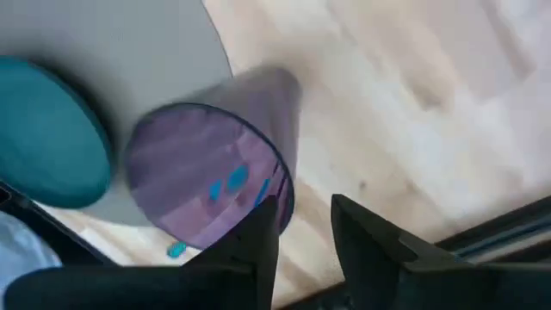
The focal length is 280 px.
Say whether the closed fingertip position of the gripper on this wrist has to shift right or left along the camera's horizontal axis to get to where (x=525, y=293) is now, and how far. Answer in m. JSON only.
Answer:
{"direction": "right", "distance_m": 0.021}

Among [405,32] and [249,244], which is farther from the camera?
[405,32]

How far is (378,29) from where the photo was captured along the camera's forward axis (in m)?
0.228

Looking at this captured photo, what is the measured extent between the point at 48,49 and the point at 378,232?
14.65 inches

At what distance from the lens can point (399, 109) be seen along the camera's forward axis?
256mm

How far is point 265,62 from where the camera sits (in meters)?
0.258

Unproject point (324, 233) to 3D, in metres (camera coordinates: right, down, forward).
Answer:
(0.058, 0.096, 0.345)

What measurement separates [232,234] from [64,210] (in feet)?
1.546

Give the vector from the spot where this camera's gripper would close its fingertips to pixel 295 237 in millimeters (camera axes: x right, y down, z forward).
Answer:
(13, 85, 248)

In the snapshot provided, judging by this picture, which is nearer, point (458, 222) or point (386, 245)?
point (386, 245)

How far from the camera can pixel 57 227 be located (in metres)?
0.447

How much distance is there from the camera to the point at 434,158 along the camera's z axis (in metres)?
0.272

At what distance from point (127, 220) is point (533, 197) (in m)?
0.487

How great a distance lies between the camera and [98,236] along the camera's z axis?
1.427 ft

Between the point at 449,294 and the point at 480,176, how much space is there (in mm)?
286

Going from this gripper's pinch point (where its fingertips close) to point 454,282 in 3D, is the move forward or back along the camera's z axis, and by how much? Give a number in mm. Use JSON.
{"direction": "back", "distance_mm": 67}

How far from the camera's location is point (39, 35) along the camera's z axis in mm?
287

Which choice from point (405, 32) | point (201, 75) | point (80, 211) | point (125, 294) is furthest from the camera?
point (80, 211)

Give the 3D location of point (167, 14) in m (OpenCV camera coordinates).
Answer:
(-0.100, -0.130, 0.252)

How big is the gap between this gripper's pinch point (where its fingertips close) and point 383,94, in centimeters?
18.3

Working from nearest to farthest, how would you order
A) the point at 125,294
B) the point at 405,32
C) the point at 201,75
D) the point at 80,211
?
the point at 125,294 < the point at 405,32 < the point at 201,75 < the point at 80,211

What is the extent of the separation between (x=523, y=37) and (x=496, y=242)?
0.656ft

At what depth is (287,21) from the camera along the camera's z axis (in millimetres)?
237

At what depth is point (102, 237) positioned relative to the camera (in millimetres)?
434

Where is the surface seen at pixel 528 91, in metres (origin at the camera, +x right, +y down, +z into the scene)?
(0.208, -0.054, 0.229)

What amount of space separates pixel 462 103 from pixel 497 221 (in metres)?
0.140

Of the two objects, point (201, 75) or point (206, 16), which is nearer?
point (206, 16)
